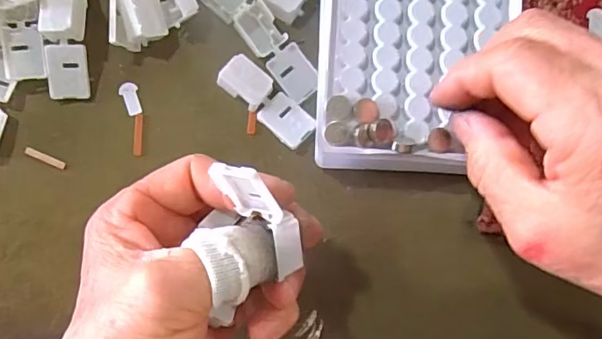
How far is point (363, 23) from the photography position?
0.246 m

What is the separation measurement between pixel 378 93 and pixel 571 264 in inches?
4.29

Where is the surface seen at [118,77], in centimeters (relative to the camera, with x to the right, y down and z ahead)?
(-9.6, -4.8, 26.6)

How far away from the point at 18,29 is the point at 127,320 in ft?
0.589

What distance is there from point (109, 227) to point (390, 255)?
0.474 feet

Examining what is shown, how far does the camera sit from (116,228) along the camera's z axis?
0.185 m

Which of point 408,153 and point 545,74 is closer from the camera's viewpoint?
point 545,74

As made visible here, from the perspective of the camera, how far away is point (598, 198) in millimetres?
161

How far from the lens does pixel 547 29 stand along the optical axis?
18.8 centimetres

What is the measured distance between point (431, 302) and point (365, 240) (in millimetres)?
46

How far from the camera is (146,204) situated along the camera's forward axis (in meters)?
0.191

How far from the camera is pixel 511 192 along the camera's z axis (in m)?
0.189

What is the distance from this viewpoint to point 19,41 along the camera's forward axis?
257 millimetres

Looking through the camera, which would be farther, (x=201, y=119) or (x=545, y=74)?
(x=201, y=119)

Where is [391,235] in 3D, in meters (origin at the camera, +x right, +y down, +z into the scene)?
(0.047, 0.034, 0.267)

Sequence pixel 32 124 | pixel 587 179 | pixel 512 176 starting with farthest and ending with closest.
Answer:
pixel 32 124 → pixel 512 176 → pixel 587 179

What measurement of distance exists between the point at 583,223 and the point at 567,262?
0.059 ft

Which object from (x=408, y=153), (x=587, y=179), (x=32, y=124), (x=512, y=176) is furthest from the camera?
(x=32, y=124)

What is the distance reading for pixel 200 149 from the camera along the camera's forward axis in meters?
0.264

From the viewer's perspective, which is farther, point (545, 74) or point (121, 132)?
point (121, 132)

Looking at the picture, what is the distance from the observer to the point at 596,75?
0.540 feet

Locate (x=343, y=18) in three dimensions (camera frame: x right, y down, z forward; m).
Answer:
(0.020, -0.071, 0.247)

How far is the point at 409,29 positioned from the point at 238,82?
0.282 ft
